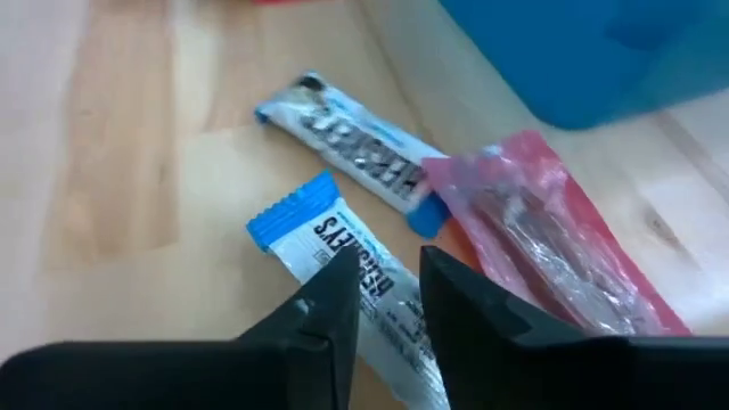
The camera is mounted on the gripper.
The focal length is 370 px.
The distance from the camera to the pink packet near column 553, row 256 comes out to 0.12 meters.
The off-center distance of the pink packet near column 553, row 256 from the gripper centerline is 0.05 meters to the right.
